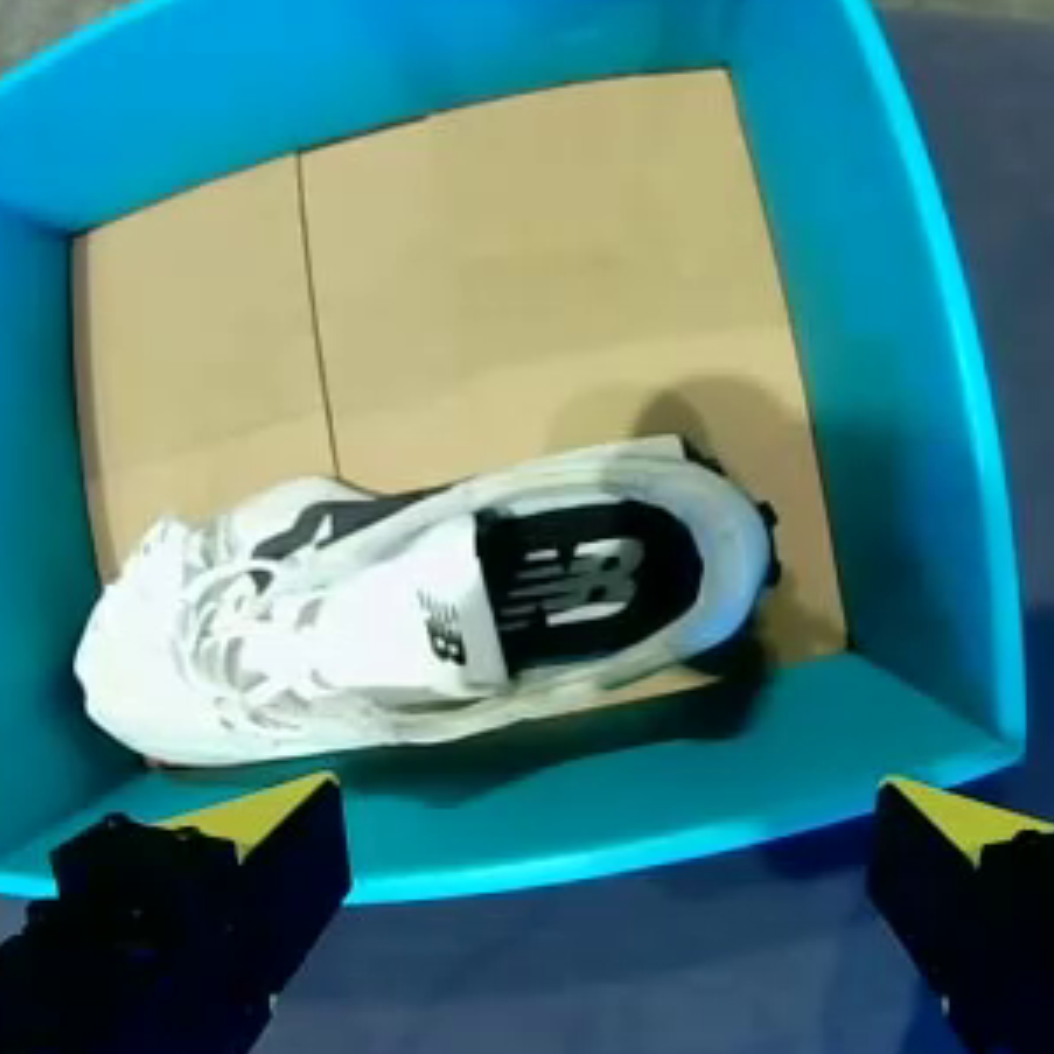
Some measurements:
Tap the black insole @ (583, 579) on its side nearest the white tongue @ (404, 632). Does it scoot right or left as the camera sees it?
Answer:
right
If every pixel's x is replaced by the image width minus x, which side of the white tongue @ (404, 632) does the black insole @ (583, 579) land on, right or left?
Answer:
left
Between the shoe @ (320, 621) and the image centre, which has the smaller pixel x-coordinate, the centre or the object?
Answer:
the object
